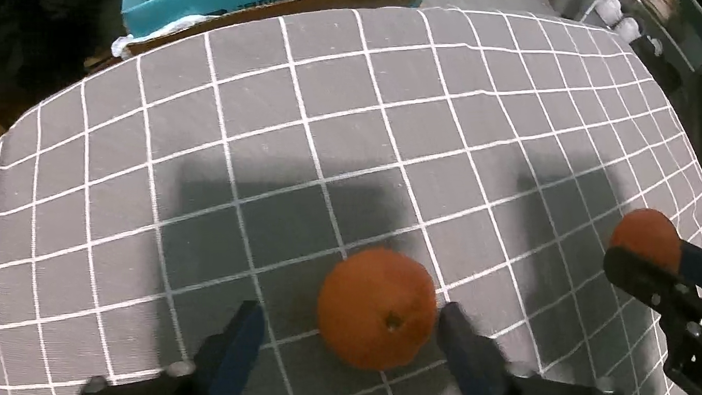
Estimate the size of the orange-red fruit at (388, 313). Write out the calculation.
True size ≈ 4.1 cm
Edge pixels: (320, 291), (432, 328)
Size in the image = √((432 − 320)² + (328 − 291)²) = 118 px
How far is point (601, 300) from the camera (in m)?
0.149
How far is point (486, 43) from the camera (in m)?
0.172
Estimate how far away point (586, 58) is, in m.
0.194
